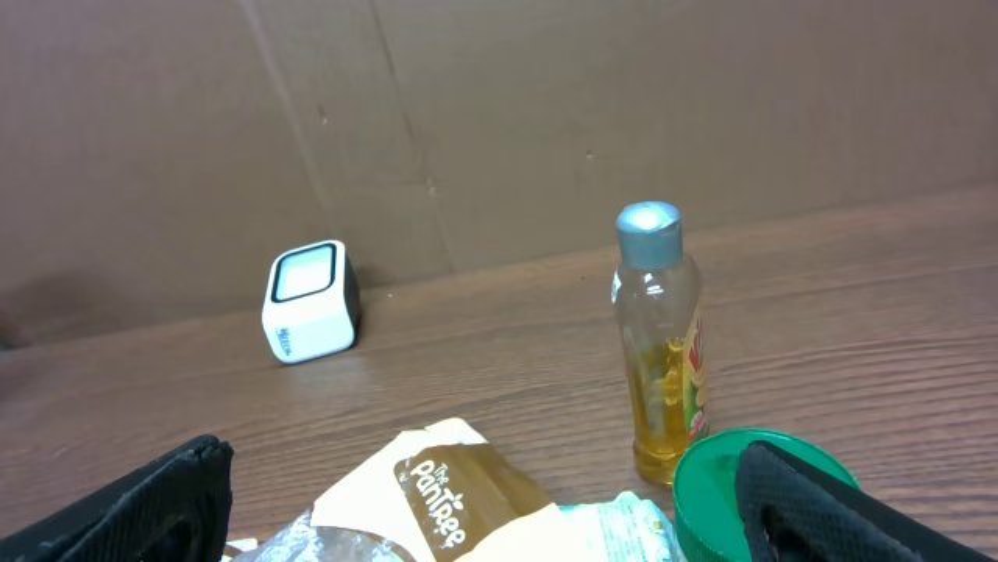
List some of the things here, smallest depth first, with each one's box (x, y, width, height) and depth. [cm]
1. green cup: [674, 429, 185, 133]; 18.1 cm
2. oil bottle: [611, 201, 97, 285]; 25.1 cm
3. brown and white snack bag: [310, 418, 283, 144]; 27.2 cm
4. white cube device: [262, 240, 98, 124]; 51.9 cm

